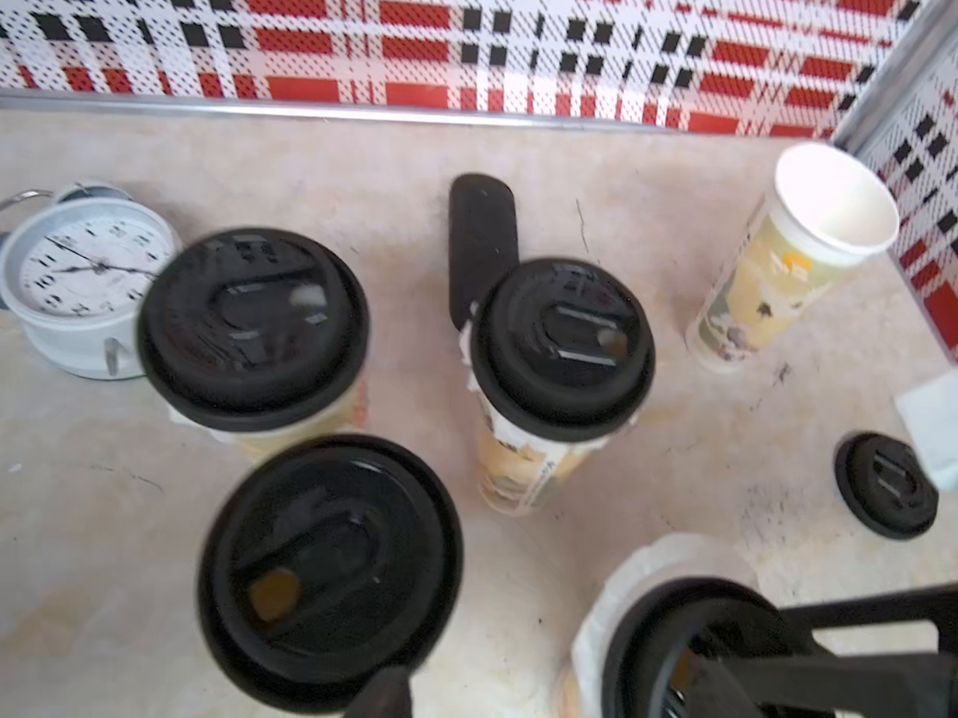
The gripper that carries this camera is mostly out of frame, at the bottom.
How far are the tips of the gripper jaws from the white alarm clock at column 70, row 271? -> roughly 0.429 m
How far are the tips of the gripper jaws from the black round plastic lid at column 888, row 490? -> roughly 0.445 m
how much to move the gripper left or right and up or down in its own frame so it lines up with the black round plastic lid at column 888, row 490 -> 0.285 m right, then 0.175 m down
